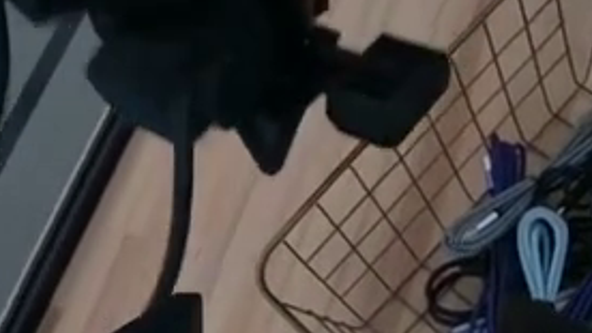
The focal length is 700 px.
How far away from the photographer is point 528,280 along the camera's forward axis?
0.415 metres

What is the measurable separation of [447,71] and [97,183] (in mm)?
370

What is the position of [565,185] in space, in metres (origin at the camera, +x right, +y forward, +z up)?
(0.179, 0.460, -0.013)

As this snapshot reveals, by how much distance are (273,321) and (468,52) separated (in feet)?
0.827

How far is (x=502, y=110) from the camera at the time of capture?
1.677 ft

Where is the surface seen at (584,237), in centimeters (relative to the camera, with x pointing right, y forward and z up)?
(17.8, 42.5, -4.4)

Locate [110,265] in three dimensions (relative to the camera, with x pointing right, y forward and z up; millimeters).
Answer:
(-149, 556, -80)

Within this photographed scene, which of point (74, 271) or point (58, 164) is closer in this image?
point (74, 271)

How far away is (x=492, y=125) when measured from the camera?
509 millimetres

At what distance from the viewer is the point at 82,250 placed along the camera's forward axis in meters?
0.570

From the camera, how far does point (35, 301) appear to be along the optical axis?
551mm

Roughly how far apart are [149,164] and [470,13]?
28.9 cm

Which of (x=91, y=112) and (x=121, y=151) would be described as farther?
(x=91, y=112)

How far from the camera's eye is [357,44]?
57.8 cm

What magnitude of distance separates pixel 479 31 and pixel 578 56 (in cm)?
7.6

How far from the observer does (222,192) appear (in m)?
0.554

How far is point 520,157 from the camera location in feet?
1.602

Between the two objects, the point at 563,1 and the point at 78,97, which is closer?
the point at 563,1

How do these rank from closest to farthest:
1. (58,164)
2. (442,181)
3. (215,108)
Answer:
(215,108) → (442,181) → (58,164)

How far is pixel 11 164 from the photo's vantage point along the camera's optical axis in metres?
1.779

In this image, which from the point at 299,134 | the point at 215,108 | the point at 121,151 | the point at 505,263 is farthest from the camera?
the point at 121,151

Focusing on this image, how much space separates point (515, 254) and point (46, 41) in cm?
175.0

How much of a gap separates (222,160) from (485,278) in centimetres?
23.3
